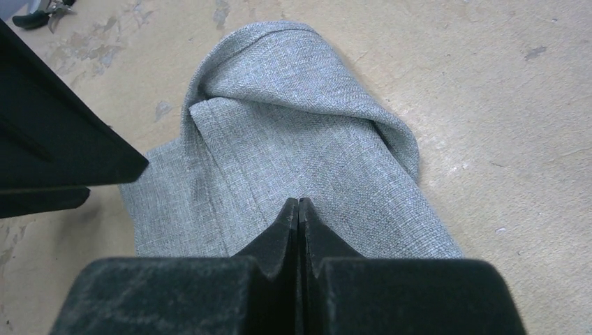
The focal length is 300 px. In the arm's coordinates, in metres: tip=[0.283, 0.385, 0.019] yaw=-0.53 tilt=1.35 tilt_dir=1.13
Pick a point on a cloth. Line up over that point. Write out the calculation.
Cloth: at (290, 135)
Going straight down, the gripper lands at: (305, 209)
Offset right in the image ≈ -0.002 m
Offset up in the image ≈ 0.036 m
Image right, in the arm's axes = (cos(yaw), sin(yaw)) = (cos(-0.53), sin(-0.53)) = (0.863, -0.506)
Image up, in the arm's axes = (-sin(yaw), cos(yaw)) = (0.506, 0.863)
Move = offset right × image right + offset up × image up = -0.002 × (0.863, -0.506) + 0.036 × (0.506, 0.863) = (0.016, 0.032) m
Target = tip + move = (0.283, 0.385) + (0.016, 0.032) = (0.299, 0.417) m
Length of the move = √(0.016² + 0.032²) = 0.036 m
Lined up before the move (within 0.02 m)? 0.036 ≥ 0.02, so no
